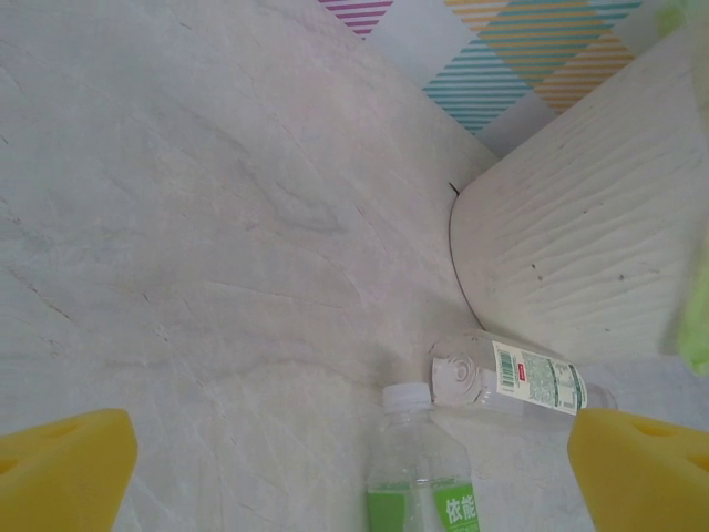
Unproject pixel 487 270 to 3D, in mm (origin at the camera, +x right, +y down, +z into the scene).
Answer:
(123, 3, 382)

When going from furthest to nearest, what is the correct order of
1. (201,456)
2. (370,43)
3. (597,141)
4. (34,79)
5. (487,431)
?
(370,43) → (487,431) → (597,141) → (34,79) → (201,456)

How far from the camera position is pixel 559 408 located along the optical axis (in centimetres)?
33.0

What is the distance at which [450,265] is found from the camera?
417mm

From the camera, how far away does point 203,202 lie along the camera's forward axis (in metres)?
0.299

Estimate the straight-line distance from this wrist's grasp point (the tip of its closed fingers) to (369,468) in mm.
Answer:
227

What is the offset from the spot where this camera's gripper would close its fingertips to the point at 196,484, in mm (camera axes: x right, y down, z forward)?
(-84, 84, 144)

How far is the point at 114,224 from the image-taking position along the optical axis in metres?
0.262

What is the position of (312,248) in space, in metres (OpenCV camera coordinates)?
(-0.027, -0.014, 0.336)

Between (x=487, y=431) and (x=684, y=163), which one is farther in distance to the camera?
(x=487, y=431)

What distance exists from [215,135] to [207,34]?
0.327 feet

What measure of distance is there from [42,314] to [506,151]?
0.513 metres

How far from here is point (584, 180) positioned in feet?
1.012

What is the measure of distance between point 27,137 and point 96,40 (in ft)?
0.311

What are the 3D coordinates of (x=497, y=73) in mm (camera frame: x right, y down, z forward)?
(165, -213, 475)

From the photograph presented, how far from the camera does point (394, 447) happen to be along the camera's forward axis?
0.278m

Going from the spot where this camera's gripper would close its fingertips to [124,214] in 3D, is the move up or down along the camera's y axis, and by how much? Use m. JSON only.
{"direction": "up", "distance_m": 0.068}

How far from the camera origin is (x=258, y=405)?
0.888ft

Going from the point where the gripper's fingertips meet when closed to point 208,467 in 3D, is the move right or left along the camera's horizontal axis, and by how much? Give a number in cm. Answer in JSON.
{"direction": "left", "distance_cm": 7.9}

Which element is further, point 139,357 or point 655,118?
point 655,118

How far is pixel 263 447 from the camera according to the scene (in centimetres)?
26.3

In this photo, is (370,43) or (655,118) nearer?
(655,118)

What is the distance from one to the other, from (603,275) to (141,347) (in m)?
0.307

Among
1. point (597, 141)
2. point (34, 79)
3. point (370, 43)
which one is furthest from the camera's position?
point (370, 43)

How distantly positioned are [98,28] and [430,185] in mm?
308

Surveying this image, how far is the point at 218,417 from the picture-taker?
25.5 centimetres

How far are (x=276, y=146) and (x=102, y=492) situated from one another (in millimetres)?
304
